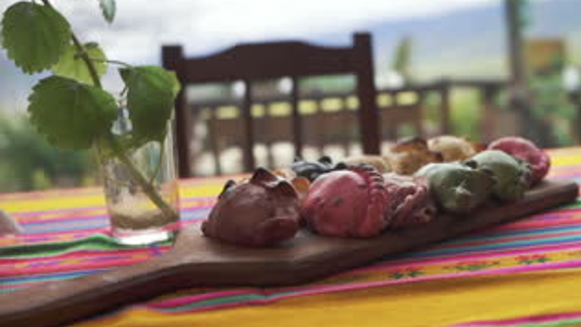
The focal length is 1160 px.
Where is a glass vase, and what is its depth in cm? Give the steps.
Pixel: (140, 188)
Edges: (122, 105), (148, 243)
Span in the image = sqrt((148 - 122)**2 + (243 - 105)**2) = 140 px
True span ~ 10.8 cm
Distance = focal length * true span / span in the image = 1160 * 10.8 / 140 = 89.5 cm
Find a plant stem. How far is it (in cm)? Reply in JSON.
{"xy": [94, 78], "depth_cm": 87.0}
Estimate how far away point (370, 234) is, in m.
0.827
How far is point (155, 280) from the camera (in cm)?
78.9
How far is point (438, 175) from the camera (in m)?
0.863
